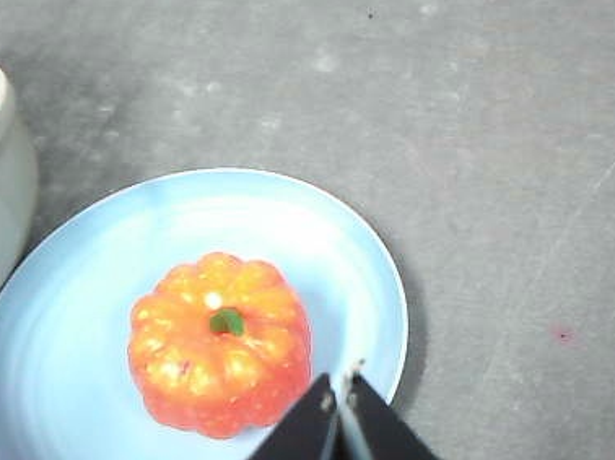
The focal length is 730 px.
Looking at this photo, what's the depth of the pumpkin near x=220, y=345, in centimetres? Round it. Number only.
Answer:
30
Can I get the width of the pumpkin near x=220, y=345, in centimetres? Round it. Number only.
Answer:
8
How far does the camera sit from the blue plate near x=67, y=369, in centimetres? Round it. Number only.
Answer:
36
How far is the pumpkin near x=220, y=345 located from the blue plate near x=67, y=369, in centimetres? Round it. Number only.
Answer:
10
